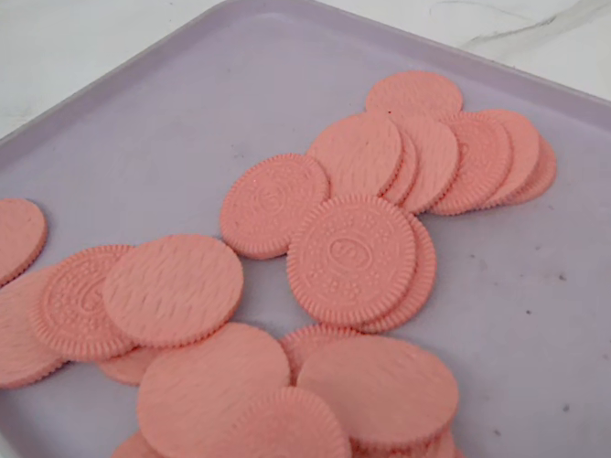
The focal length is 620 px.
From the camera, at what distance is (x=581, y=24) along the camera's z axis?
304 millimetres

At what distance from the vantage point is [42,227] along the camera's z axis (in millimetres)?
249

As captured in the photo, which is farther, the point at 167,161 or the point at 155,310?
the point at 167,161

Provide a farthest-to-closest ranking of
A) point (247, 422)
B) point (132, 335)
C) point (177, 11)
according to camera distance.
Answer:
point (177, 11) > point (132, 335) > point (247, 422)

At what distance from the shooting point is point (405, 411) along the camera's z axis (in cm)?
15.7

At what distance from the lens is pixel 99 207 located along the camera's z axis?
25.6 centimetres

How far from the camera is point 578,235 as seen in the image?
0.21 meters

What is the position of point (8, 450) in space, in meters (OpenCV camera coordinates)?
(-0.081, 0.056, 0.186)

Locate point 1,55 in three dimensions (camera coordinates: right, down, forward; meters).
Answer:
(-0.164, -0.090, 0.352)

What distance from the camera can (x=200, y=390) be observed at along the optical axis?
0.18 m

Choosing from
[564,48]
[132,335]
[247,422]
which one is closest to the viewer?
[247,422]

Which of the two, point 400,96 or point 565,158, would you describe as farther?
point 400,96

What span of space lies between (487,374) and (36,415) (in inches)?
5.35

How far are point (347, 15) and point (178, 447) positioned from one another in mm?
218

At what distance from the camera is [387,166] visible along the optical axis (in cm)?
22.3

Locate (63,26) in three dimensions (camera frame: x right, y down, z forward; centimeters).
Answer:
(-13.8, -11.1, 36.7)

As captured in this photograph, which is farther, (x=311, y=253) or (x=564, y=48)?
(x=564, y=48)

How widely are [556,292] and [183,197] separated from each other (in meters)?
0.15

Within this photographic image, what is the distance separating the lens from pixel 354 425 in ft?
0.51

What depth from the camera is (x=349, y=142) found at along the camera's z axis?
0.24 metres

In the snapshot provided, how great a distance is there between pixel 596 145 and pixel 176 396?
0.18 m

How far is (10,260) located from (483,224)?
6.85 inches

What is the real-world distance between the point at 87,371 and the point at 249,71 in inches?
6.19
